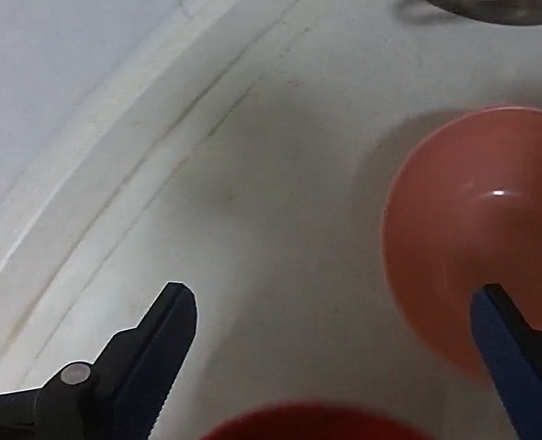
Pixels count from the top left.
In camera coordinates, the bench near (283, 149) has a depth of 26 centimeters.
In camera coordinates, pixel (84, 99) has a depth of 24 centimeters.
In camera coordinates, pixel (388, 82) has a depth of 25 centimeters.
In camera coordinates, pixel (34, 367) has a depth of 25 centimeters.
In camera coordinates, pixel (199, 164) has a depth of 27 centimeters.
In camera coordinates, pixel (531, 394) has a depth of 7 centimeters.
